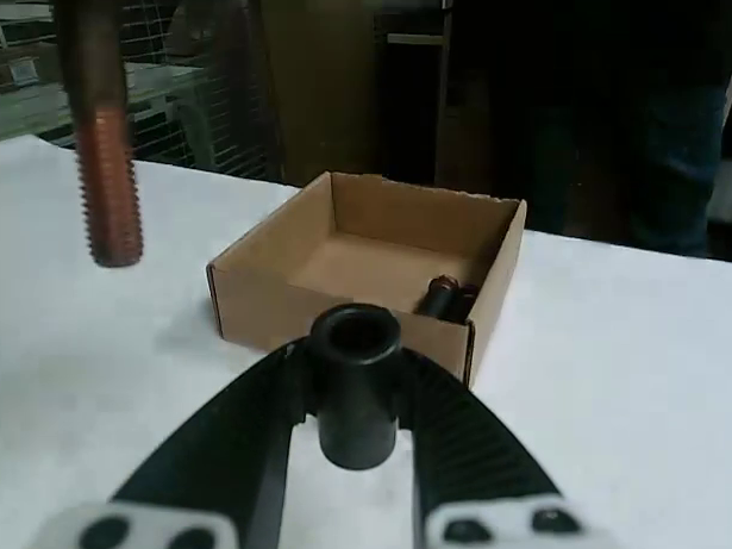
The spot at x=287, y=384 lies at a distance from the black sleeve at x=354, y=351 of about 0.016 m.
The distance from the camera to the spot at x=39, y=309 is 0.356 m.
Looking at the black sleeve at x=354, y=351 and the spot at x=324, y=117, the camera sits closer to the black sleeve at x=354, y=351.
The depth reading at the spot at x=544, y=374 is 0.300 m.
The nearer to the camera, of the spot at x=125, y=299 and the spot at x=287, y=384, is the spot at x=287, y=384.
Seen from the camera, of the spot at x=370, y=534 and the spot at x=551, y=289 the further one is the spot at x=551, y=289.
